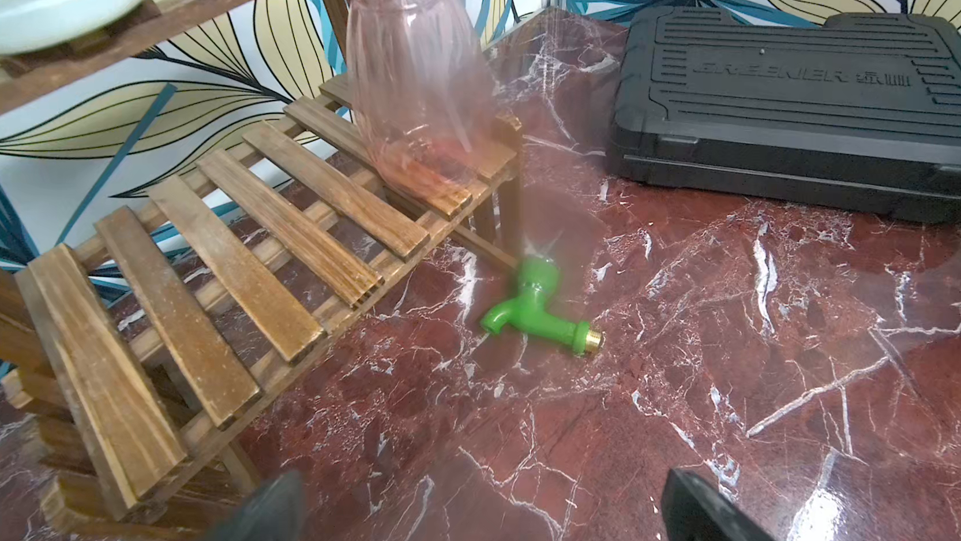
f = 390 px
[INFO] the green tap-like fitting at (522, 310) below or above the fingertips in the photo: above
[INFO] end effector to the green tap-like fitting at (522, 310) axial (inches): 9.5
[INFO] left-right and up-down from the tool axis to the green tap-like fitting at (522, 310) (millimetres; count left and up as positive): -38, -106
